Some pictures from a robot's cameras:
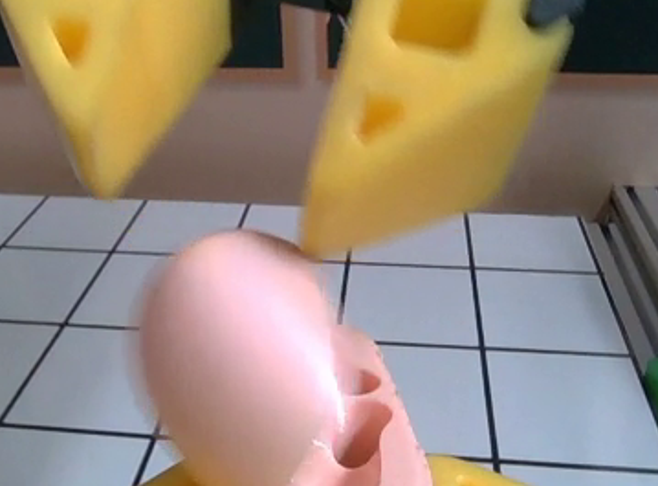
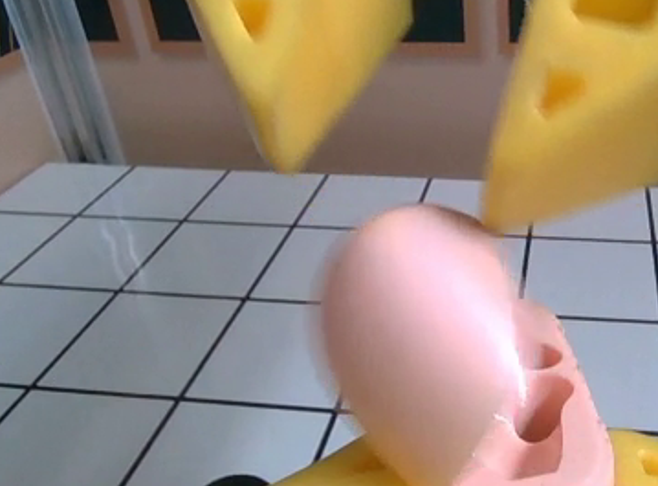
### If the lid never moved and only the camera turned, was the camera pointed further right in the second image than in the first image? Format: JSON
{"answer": "no"}

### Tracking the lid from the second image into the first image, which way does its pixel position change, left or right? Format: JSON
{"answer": "left"}

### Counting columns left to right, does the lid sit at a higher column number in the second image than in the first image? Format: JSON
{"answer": "yes"}

